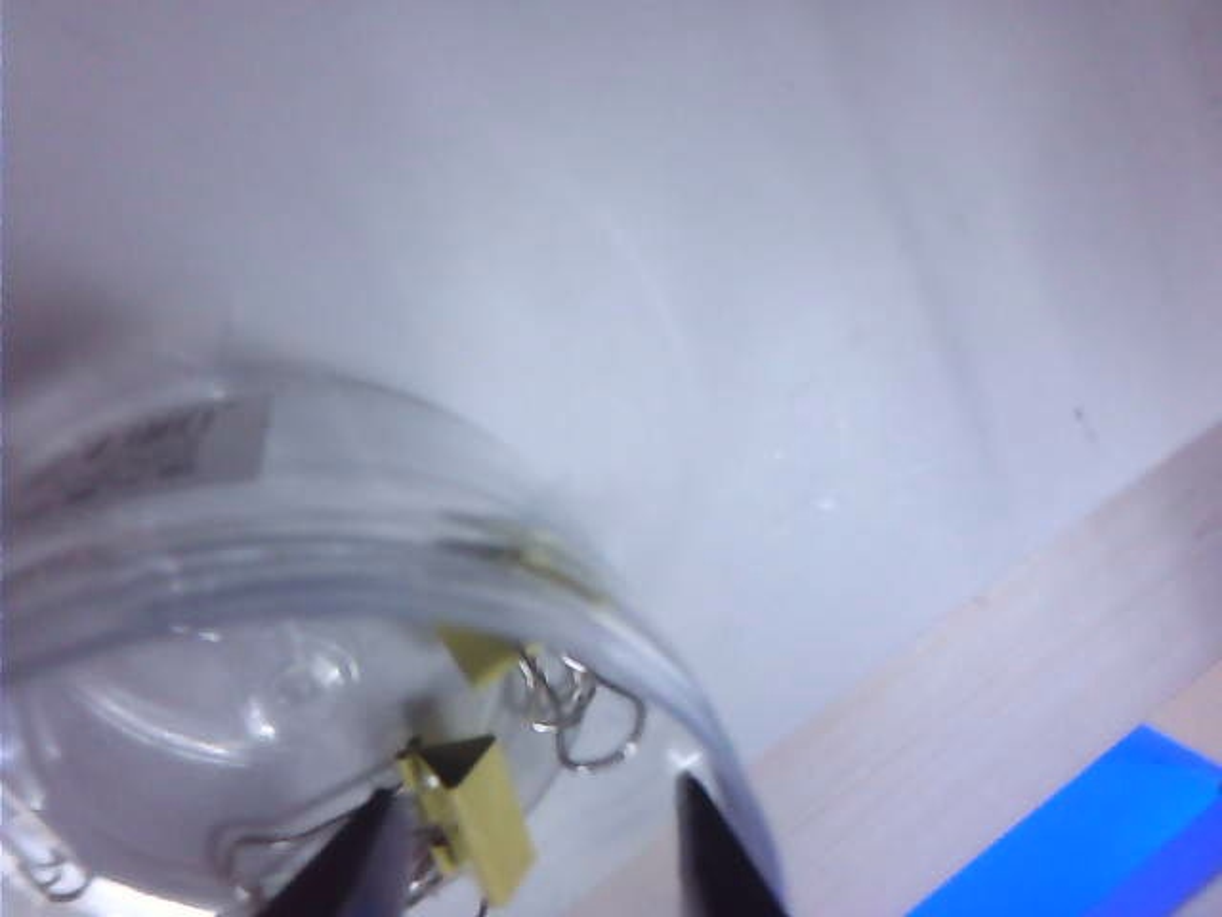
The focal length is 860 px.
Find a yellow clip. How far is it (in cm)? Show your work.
Position in the image: (461, 782)
Opposite edges: (441, 832), (520, 807)
Apparent size = sqrt((520 - 441)^2 + (832 - 807)^2) = 83 px
Actual size ≈ 1.2 cm
Depth = focal length * actual size / apparent size = 860 * 1.2 / 83 = 12.4 cm
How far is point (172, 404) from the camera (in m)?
0.116
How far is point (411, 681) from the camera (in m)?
0.129
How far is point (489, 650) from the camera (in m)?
0.131
